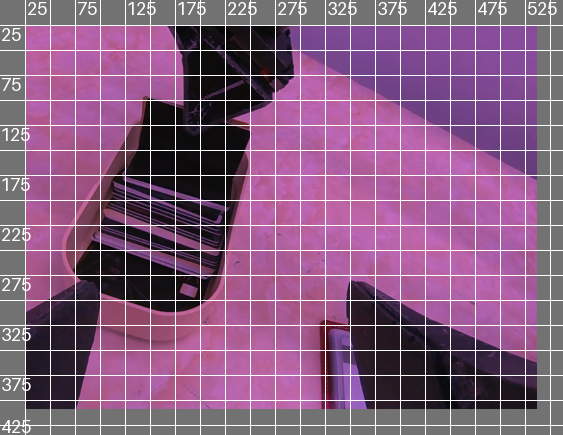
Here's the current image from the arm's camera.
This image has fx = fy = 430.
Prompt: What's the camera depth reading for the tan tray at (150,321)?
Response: Roughly 25.4 centimeters.

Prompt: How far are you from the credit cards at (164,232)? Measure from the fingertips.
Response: Roughly 16.5 centimeters.

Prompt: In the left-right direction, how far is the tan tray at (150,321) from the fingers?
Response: Left by 4.1 centimeters.

